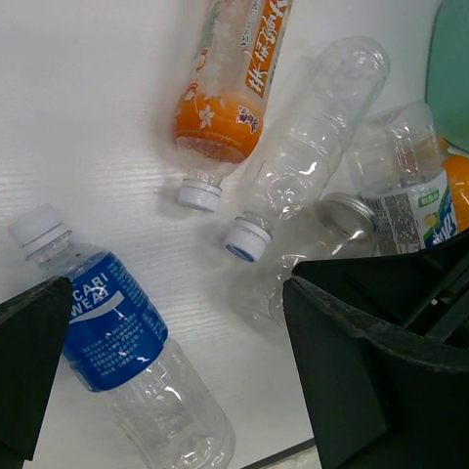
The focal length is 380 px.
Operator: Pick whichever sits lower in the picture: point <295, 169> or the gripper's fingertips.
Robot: In the picture, the gripper's fingertips appear lower than point <295, 169>.
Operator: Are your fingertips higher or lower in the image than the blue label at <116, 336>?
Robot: The fingertips are higher in the image.
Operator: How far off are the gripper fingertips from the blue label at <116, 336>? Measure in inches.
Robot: 3.4 inches.
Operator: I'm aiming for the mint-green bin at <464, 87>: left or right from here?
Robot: The answer is right.
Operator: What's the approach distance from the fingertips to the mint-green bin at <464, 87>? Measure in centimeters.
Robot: It's 28.2 centimeters.
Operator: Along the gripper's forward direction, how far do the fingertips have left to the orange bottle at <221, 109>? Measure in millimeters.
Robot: 145 millimeters along the approach axis.
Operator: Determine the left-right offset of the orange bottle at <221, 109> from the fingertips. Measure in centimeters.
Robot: Just about 2.6 centimeters to the right.
